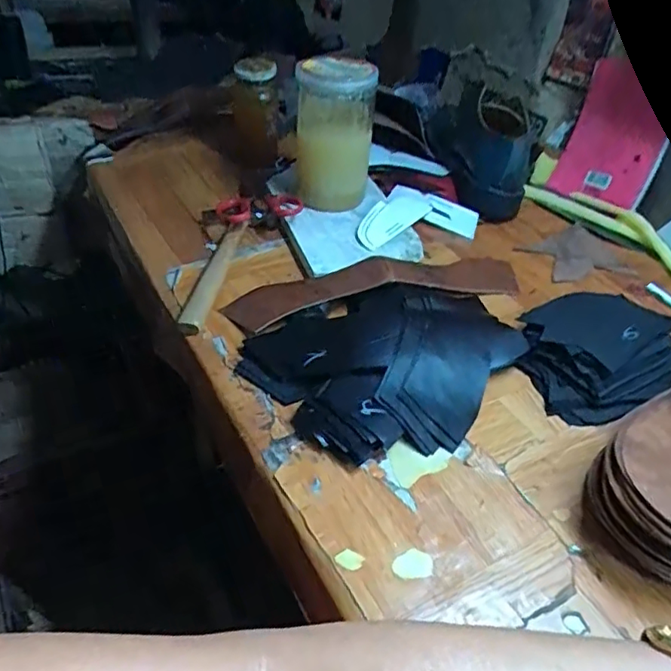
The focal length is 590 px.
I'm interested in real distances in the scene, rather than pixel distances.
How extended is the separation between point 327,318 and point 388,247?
6.48 inches

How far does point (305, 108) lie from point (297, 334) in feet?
1.025

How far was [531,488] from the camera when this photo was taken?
18.19 inches

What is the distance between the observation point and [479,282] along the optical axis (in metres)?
0.669

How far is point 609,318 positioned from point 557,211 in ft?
0.966

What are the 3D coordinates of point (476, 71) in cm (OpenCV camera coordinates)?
(23.8, -44.4, 99.0)

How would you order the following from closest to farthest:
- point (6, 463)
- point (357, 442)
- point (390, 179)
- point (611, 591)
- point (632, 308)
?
1. point (611, 591)
2. point (357, 442)
3. point (632, 308)
4. point (390, 179)
5. point (6, 463)

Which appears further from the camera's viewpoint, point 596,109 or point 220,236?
point 596,109

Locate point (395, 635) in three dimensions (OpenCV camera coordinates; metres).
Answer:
(0.027, 0.134, 0.264)

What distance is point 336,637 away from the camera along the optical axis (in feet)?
0.856

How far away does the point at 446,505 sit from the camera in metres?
0.442

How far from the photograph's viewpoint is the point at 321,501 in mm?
442

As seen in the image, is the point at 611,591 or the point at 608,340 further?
the point at 608,340

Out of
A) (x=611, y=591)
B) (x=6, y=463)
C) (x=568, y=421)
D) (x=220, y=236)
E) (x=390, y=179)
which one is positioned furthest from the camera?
(x=6, y=463)

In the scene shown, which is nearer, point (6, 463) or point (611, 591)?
point (611, 591)

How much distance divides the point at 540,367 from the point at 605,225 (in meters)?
0.359

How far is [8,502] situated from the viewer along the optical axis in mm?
1011

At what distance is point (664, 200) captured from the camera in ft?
2.741

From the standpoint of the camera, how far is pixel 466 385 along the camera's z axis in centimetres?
53.2

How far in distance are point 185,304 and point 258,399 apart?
0.164 m

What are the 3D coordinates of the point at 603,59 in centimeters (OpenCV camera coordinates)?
(40.1, -41.2, 88.1)

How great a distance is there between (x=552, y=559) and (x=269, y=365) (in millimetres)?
280

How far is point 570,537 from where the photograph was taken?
1.412 ft
